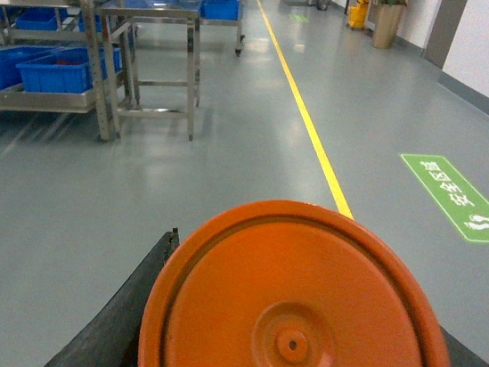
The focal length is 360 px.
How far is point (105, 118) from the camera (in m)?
2.166
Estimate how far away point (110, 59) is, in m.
2.050
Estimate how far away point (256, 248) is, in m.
0.068
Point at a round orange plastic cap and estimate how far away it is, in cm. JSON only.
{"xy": [281, 282], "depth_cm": 6.7}
